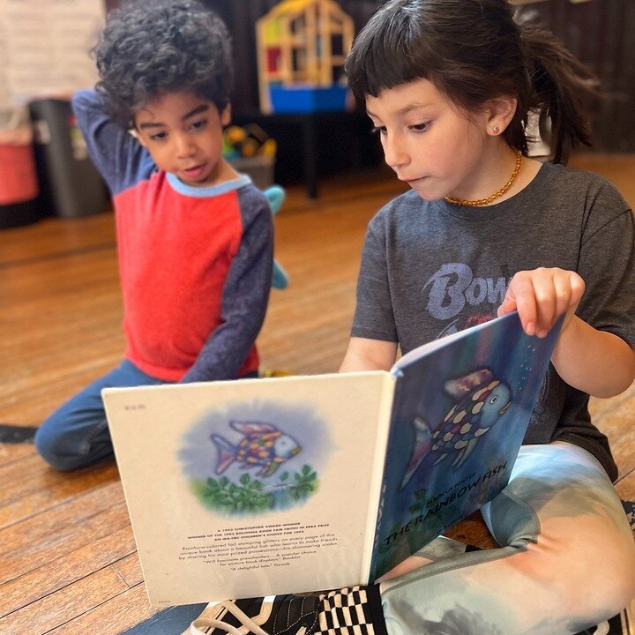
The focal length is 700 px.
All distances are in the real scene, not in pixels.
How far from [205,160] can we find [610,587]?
79 cm

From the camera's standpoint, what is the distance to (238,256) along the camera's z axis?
43.3 inches

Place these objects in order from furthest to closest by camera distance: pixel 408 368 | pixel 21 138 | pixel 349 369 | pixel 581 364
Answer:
1. pixel 21 138
2. pixel 349 369
3. pixel 581 364
4. pixel 408 368

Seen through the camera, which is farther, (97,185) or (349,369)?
(97,185)

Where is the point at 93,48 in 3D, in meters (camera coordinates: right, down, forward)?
(-0.37, -0.44, 1.14)

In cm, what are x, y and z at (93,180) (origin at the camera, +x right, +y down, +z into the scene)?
(-106, -65, 331)

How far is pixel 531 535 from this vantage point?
72 centimetres

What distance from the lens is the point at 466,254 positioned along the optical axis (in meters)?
0.83

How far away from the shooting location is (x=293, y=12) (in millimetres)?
3498

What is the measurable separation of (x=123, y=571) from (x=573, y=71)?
33.2 inches

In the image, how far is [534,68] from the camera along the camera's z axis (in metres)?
0.81

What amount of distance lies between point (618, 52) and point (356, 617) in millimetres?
4466

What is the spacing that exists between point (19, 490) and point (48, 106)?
8.09ft

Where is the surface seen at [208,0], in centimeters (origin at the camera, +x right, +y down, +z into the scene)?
(-56, -163, 358)

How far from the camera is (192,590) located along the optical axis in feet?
2.24

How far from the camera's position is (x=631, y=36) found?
167 inches

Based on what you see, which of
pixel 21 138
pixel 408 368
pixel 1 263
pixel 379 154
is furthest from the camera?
pixel 379 154

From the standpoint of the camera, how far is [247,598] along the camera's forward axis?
28.8 inches

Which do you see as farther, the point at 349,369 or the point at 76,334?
the point at 76,334

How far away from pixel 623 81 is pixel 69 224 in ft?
11.3

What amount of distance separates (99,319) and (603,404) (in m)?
1.25

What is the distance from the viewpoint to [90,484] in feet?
3.54

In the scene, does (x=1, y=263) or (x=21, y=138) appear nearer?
(x=1, y=263)
